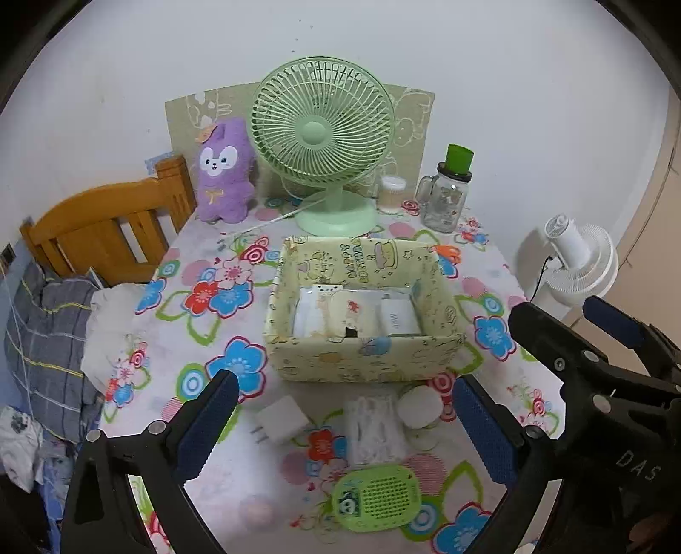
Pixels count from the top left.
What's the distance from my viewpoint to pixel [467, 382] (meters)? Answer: Its depth is about 0.100 meters.
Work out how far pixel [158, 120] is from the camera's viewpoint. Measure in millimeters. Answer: It's 390 millimeters away.
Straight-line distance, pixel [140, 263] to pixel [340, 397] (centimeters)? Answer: About 82.8 centimeters.
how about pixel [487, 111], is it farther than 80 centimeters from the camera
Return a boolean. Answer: False
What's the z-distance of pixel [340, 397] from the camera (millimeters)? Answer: Somewhere near 296 millimeters.
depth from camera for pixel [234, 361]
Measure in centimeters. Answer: 31.6 centimeters from the camera.
